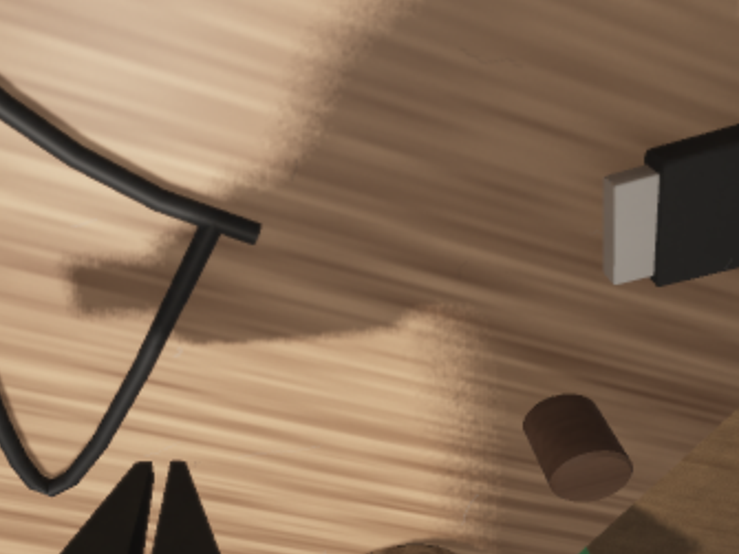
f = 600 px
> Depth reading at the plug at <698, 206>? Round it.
15 cm
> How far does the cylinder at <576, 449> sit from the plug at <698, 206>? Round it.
7 cm
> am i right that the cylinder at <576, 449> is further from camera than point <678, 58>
Yes
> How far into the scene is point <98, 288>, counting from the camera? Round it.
14 cm
